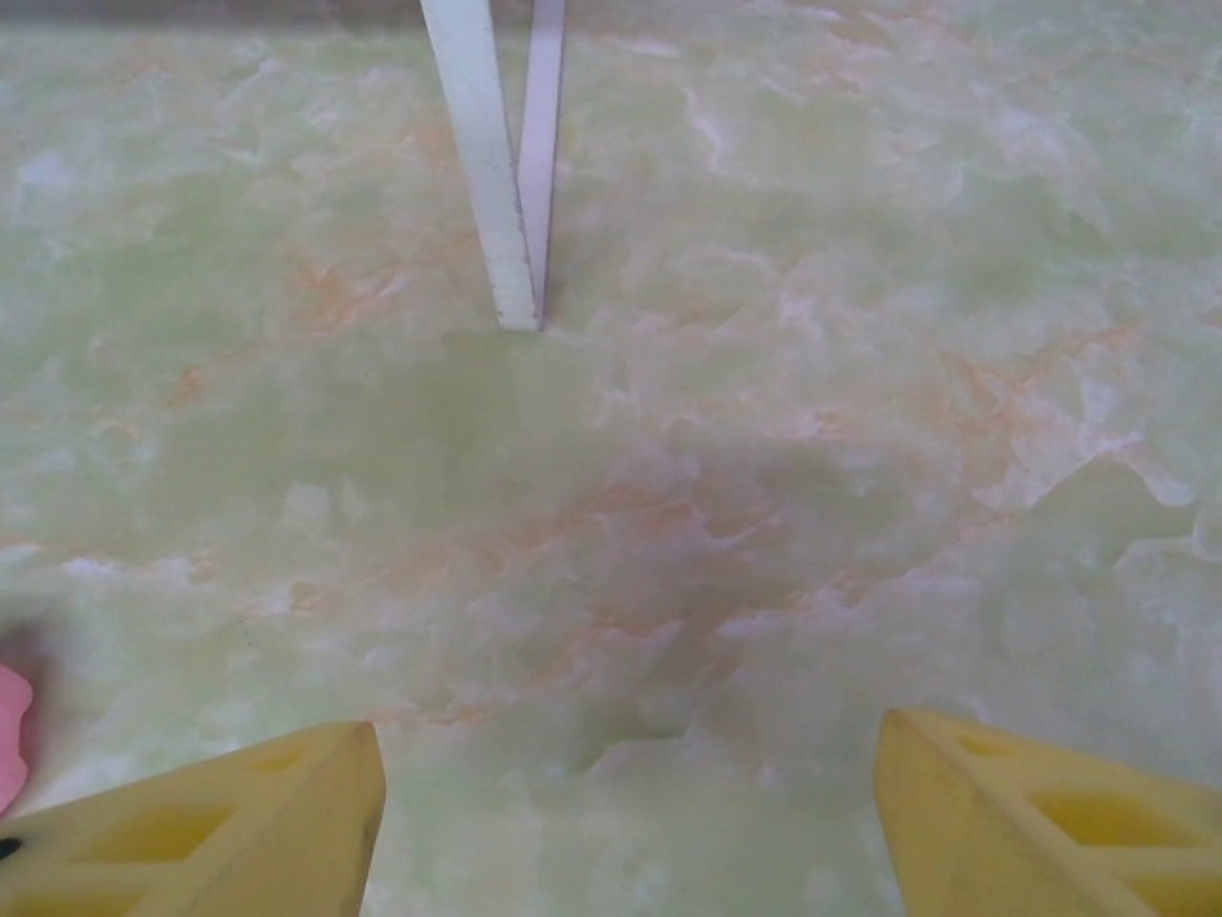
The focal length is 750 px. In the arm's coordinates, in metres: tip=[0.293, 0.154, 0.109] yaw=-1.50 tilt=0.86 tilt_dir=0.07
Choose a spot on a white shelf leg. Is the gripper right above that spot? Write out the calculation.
White shelf leg: at (487, 161)
Where the gripper would land: (631, 775)
Offset right in the image: about -0.028 m
Offset up in the image: about 0.122 m
Image right, in the arm's axes = (cos(yaw), sin(yaw)) = (cos(-1.50), sin(-1.50)) = (0.071, -0.997)
Image up, in the arm's axes = (-sin(yaw), cos(yaw)) = (0.997, 0.071)
Move = offset right * image right + offset up * image up = -0.028 * (0.071, -0.997) + 0.122 * (0.997, 0.071) = (0.120, 0.037) m
New position = tip + move = (0.293, 0.154) + (0.120, 0.037) = (0.413, 0.191) m
Length of the move = sqrt(0.120^2 + 0.037^2) = 0.126 m
Lined up (within 0.02 m)? 0.126 >= 0.02, so no
